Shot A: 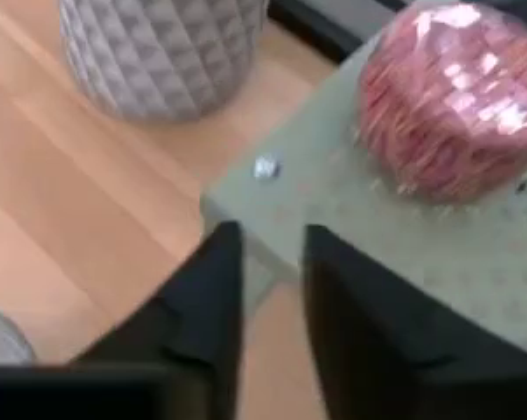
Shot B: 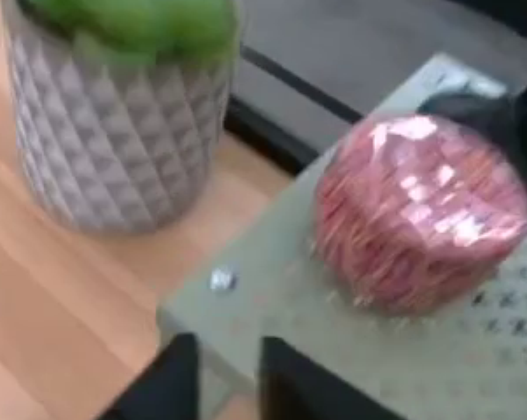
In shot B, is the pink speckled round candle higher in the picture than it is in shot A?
no
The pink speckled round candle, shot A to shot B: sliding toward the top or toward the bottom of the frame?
toward the bottom
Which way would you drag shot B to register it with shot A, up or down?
up
